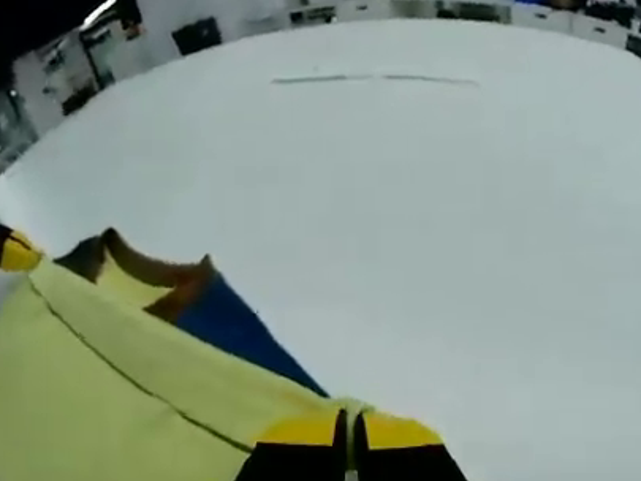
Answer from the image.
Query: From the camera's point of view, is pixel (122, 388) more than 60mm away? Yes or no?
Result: yes
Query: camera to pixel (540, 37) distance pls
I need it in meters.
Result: 0.556m, roughly.
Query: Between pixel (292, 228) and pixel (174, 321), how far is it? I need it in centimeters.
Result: approx 8.8cm
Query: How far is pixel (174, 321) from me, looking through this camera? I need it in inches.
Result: Approximately 6.6in.
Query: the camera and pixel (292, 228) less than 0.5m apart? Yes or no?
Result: yes
